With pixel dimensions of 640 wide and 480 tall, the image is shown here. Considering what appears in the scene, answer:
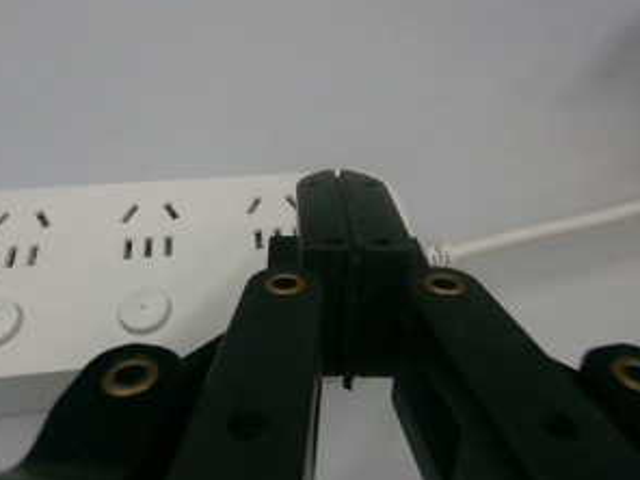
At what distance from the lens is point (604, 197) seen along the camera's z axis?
0.224 m

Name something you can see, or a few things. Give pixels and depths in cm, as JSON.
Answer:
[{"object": "strip", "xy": [44, 277], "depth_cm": 14.3}]

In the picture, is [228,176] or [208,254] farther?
[228,176]

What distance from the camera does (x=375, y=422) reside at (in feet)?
0.515

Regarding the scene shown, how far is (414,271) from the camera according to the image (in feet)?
0.274

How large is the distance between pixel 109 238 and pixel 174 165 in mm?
69

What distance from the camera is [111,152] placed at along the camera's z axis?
215 mm

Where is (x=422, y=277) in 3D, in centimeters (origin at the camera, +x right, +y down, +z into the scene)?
(1.8, 0.6, 8.1)

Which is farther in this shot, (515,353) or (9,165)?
(9,165)

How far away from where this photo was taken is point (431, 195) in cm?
21.6

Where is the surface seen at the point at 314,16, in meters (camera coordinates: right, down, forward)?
(-0.004, -0.141, 0.293)

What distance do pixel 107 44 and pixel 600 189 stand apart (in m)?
0.272

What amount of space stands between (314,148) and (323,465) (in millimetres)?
140

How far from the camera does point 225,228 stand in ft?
0.523

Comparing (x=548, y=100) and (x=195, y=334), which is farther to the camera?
(x=548, y=100)

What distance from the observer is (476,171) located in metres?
0.226

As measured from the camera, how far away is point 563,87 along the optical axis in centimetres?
27.1

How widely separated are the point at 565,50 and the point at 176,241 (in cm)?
27.0
